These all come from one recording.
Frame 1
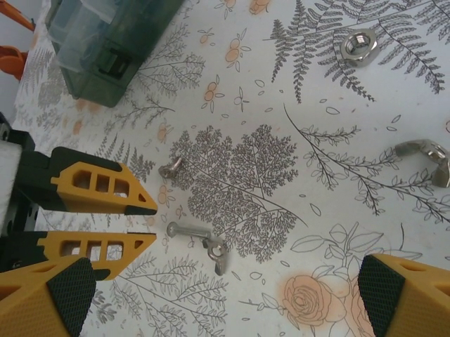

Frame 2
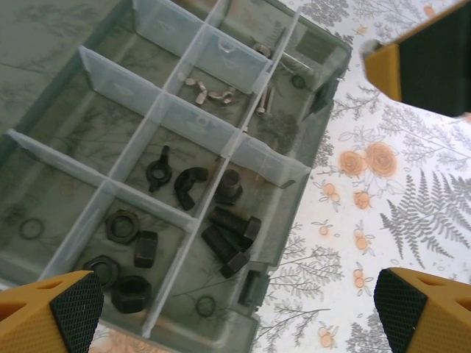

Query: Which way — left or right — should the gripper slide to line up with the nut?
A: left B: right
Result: A
